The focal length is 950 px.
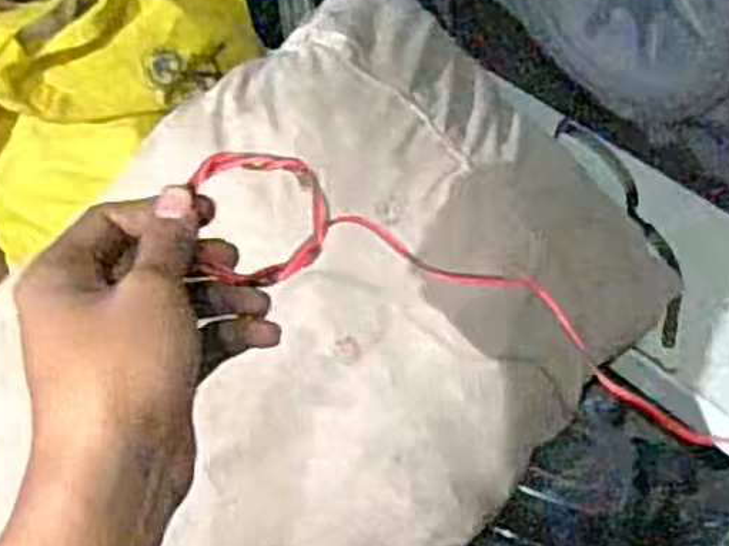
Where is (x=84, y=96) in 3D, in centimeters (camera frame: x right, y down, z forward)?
(-18.6, -11.6, 66.9)

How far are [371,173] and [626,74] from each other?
13.14 inches

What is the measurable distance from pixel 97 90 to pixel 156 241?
12.87 inches

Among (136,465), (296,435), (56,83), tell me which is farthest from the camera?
(56,83)

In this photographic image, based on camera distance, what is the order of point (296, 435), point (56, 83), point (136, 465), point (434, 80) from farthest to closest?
1. point (434, 80)
2. point (56, 83)
3. point (296, 435)
4. point (136, 465)

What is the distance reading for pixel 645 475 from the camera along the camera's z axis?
2.435ft

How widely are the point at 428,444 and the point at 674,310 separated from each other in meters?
0.30

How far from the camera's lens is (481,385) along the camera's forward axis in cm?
59.8

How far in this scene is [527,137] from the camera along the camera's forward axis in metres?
0.70

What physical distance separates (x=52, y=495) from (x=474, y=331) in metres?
0.34

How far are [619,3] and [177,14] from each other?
1.235 ft

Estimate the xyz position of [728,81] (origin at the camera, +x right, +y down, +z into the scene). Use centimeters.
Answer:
(29.8, -15.4, 78.0)

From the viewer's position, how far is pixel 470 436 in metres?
0.60

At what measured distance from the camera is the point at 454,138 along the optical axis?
26.23 inches

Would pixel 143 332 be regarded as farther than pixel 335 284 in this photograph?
No

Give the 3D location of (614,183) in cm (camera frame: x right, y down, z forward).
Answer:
(23.1, -8.1, 87.8)

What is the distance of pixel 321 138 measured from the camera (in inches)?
25.29

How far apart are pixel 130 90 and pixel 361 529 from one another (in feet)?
1.11

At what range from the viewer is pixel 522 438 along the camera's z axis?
0.64 m

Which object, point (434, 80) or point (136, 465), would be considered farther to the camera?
point (434, 80)

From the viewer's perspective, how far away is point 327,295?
1.939 feet

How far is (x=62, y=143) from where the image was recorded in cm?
70.7

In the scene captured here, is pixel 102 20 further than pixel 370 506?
Yes
